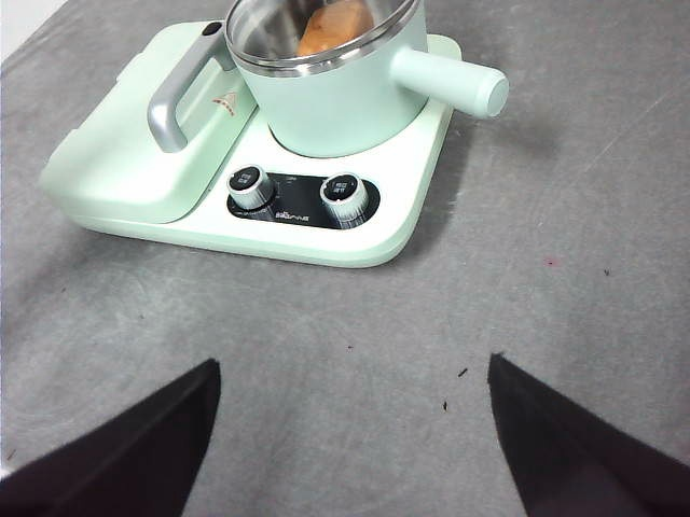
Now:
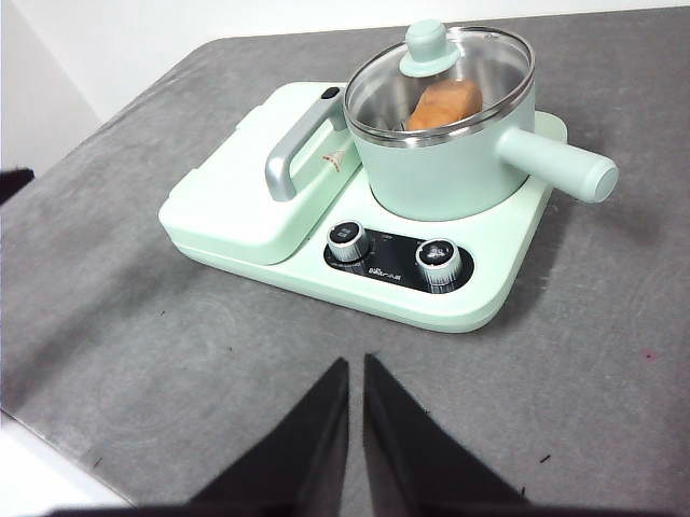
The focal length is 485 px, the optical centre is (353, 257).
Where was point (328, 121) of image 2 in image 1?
[214, 60]
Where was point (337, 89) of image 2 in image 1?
[220, 24]
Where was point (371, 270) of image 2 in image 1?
[278, 215]
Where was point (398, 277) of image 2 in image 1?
[306, 218]
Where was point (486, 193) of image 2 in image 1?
[386, 121]
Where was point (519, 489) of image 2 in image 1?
[440, 405]
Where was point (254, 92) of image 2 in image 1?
[139, 41]
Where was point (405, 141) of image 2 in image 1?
[296, 69]
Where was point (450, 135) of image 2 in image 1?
[341, 58]
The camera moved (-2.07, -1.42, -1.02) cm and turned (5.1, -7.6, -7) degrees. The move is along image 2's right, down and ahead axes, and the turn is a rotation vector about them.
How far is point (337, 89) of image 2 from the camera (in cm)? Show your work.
Match in image 1: (220, 24)
Lens distortion: small
Corrected for the turn = (220, 24) rotated by (-5.1, 7.6, 7) degrees = (315, 70)
Shift in x = 315 - 337 = -22 px
Pixels from centre = 315 - 353 = -38 px
Depth = (focal length · move right - pixels from centre · move ahead) / shift = (485 · (-2.07) - (-38) · (-1.02)) / (-22) = (-1003.95 - 38.76) / (-22) = -1042.71 / (-22) = 47.4 cm
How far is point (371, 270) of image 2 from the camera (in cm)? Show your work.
Match in image 1: (278, 215)
Lens distortion: small
Corrected for the turn = (278, 215) rotated by (-5.1, 7.6, 7) degrees = (346, 254)
Shift in x = 346 - 371 = -25 px
Pixels from centre = 346 - 353 = -7 px
Depth = (focal length · move right - pixels from centre · move ahead) / shift = (485 · (-2.07) - (-7) · (-1.02)) / (-25) = (-1003.95 - 7.14) / (-25) = -1011.09 / (-25) = 40.4 cm
